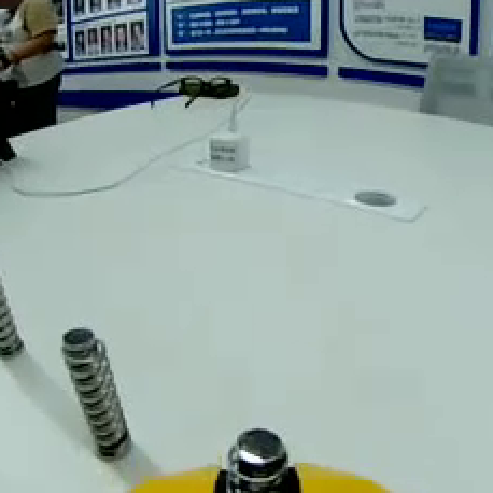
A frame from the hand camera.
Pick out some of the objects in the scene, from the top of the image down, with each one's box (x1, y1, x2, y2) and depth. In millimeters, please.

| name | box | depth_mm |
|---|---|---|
| black glasses | [153, 75, 239, 108] | 1030 |
| white power adapter | [209, 103, 250, 172] | 474 |

